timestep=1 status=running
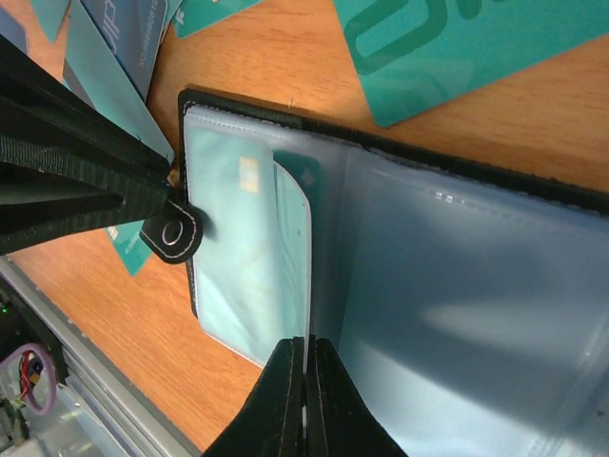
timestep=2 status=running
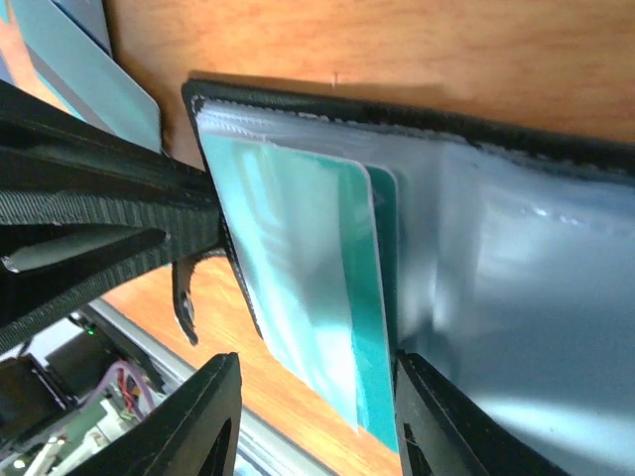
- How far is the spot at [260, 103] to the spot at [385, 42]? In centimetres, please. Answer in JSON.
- {"answer_cm": 3.4}
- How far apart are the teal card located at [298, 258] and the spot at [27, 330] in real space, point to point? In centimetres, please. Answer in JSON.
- {"answer_cm": 7.8}
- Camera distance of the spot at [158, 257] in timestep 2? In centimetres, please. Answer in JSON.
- {"answer_cm": 11.4}
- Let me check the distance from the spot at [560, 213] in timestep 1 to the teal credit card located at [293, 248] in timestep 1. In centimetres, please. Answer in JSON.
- {"answer_cm": 6.4}
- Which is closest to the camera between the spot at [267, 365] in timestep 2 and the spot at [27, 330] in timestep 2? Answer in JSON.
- {"answer": "spot at [27, 330] in timestep 2"}
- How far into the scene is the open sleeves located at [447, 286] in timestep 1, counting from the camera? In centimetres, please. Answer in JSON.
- {"answer_cm": 8.4}
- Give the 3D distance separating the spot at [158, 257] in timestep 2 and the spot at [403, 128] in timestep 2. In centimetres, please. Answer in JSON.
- {"answer_cm": 8.0}
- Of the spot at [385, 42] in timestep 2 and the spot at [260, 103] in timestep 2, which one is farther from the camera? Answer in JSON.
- {"answer": "spot at [260, 103] in timestep 2"}
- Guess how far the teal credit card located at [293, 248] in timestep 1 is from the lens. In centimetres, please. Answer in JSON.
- {"answer_cm": 10.7}
